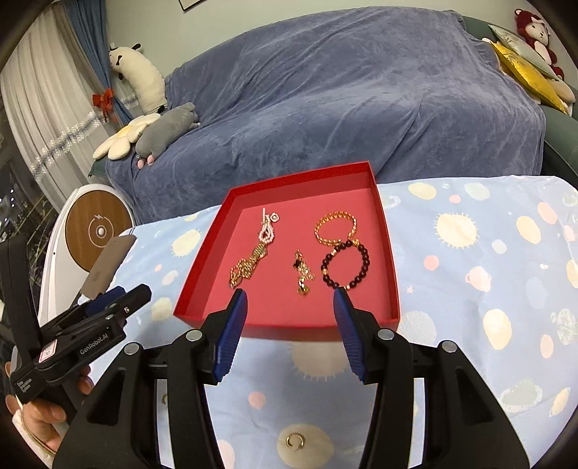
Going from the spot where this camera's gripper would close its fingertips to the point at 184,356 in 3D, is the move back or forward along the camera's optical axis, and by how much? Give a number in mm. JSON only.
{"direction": "back", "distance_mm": 66}

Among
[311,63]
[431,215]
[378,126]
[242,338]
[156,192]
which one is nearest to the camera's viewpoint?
[242,338]

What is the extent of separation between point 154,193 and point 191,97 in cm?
73.2

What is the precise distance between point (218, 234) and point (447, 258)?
321 millimetres

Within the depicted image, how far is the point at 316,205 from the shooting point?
0.348m

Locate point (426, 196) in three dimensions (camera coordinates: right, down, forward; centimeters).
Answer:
(21.0, -5.8, 29.3)

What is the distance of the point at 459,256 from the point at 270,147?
27.45 inches

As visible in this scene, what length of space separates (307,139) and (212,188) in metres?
0.457

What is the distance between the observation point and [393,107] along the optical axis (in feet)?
1.965

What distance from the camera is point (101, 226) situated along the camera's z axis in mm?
859

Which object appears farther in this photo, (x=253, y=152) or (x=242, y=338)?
(x=253, y=152)

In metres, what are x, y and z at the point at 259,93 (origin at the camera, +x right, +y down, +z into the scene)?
(-0.153, -0.720, 0.972)

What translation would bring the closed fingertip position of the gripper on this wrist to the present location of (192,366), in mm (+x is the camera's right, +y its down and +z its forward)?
(-34, 8, -70)

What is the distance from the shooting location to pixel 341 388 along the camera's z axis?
166 mm

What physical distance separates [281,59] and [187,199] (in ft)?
2.775

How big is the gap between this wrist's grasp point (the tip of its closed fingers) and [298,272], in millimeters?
146

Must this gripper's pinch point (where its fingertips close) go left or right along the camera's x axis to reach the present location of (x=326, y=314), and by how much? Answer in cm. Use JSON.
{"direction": "right", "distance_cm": 3.8}

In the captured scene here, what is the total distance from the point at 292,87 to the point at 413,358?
1126 millimetres

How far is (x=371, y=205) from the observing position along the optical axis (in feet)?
1.012

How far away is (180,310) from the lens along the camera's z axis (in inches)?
9.19

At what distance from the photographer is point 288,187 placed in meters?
0.360

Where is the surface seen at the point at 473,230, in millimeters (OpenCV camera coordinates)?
(247, -5, 223)

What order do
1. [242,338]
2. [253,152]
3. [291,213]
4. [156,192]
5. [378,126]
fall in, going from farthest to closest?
[156,192]
[253,152]
[378,126]
[291,213]
[242,338]

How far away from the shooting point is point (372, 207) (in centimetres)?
30.6

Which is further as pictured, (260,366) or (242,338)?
(242,338)

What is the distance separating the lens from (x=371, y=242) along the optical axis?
26.6 cm

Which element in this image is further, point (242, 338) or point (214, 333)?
point (242, 338)
